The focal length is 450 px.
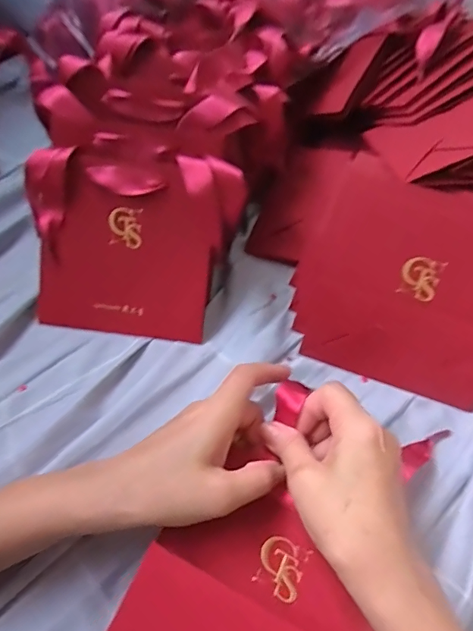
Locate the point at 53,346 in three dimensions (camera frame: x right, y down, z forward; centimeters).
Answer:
(-15.2, 2.6, 37.1)

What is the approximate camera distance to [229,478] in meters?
0.24

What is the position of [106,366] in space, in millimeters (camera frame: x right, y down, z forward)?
(-105, 41, 362)

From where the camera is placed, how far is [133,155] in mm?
369

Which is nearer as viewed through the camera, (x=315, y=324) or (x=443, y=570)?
(x=443, y=570)

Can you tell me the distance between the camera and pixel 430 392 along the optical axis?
13.92 inches

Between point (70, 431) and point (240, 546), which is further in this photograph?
point (70, 431)

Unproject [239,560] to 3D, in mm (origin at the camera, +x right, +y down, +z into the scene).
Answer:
(1, 141, 256)

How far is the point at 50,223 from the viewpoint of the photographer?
36.2 cm

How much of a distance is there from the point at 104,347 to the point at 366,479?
0.23m

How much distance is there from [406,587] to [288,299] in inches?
9.77

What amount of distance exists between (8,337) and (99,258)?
98 mm

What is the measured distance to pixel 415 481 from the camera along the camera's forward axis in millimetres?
313

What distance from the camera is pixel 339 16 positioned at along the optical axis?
47.3 centimetres

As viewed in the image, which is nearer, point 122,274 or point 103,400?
point 103,400

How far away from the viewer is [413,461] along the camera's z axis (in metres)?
0.31

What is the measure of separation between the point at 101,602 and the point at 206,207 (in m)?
0.27

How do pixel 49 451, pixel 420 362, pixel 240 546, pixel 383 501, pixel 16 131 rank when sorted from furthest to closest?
pixel 16 131, pixel 420 362, pixel 49 451, pixel 240 546, pixel 383 501

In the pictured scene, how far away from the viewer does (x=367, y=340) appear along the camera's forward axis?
359 mm

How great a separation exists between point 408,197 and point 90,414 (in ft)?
0.99

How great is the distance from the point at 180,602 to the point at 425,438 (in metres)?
0.21

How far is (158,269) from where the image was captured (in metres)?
0.39

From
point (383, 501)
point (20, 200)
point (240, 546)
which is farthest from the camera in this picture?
point (20, 200)
